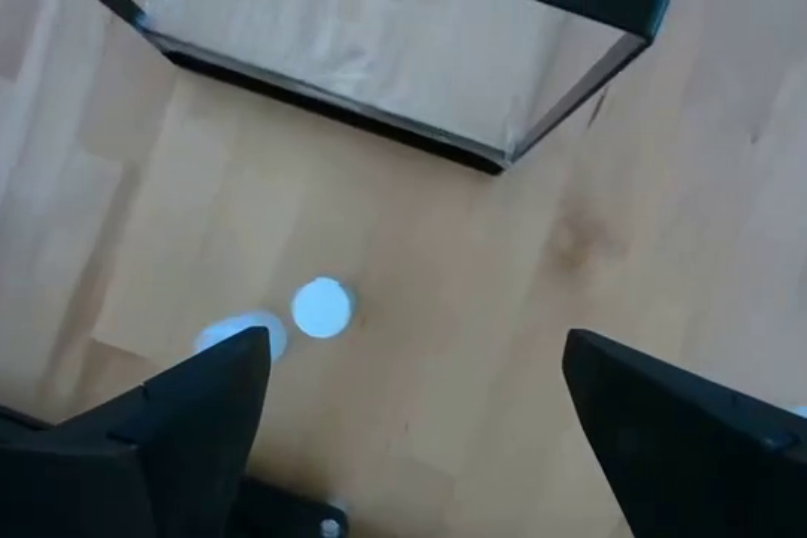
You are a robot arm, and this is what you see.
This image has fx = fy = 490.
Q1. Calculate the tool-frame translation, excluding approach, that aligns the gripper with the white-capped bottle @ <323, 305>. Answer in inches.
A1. Left 1.3 in, then down 1.4 in

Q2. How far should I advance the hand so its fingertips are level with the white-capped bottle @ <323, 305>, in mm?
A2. ~108 mm

